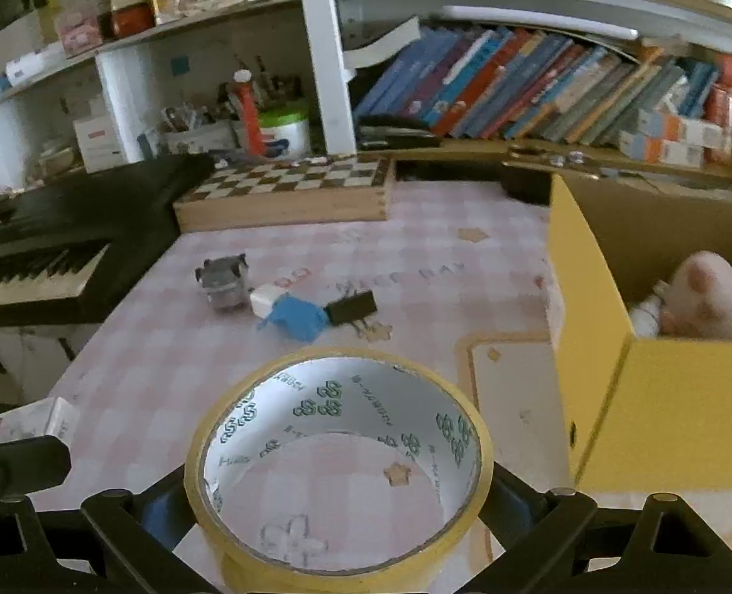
Q1. Point to the white cube, then give the depth in inches. If something is missing from the image, reply None.
A1. 266,299, 15.9 inches

Q2. Where in the image do you see the yellow cardboard box, and how far from the camera (in inches)? If something is missing from the image, reply None.
A2. 715,410, 7.4 inches

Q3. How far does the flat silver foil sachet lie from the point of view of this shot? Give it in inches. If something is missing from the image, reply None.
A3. None

Q4. Give the depth of the blue block relative to the camera. Give it in inches. If something is missing from the image, reply None.
A4. I'd estimate 15.2 inches.

Q5. how far the wide yellow tape roll at 338,467 from point 374,243
Give it in inches. If something is missing from the image, reply None.
A5. ~11.8 inches

